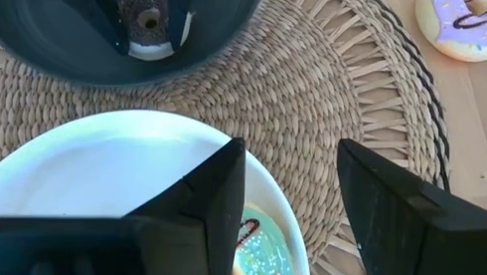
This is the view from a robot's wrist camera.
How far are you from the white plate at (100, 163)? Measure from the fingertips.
14.2 centimeters
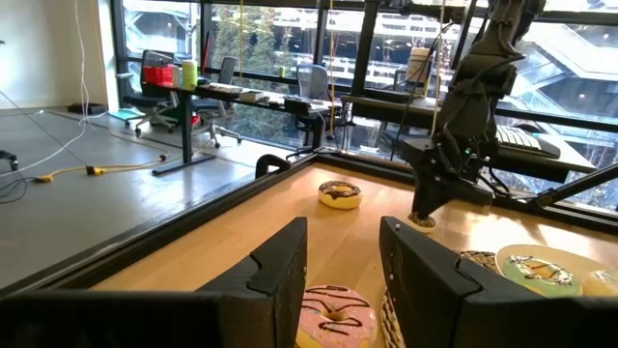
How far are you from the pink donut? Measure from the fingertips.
21.5 centimeters
